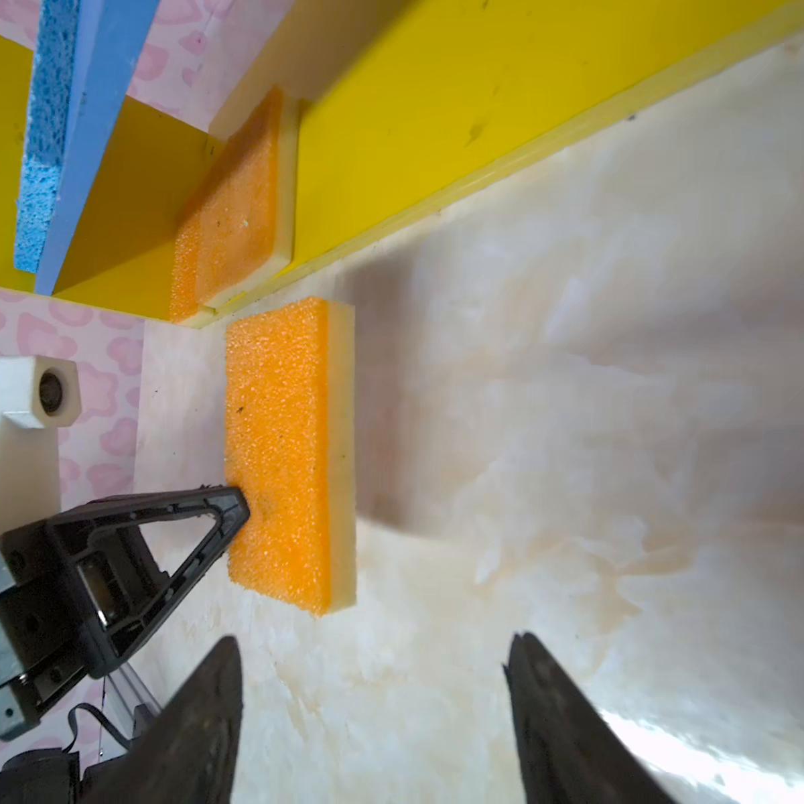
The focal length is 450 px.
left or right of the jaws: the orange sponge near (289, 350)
left
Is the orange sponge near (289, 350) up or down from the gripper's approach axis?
up
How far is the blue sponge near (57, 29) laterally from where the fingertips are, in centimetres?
14.7 left
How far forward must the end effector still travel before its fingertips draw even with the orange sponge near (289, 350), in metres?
0.116
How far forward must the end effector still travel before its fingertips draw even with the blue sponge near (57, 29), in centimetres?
20.6
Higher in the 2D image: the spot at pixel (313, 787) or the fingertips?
the fingertips
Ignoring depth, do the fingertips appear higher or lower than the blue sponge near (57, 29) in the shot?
lower
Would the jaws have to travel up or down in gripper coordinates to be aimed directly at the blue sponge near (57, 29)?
up
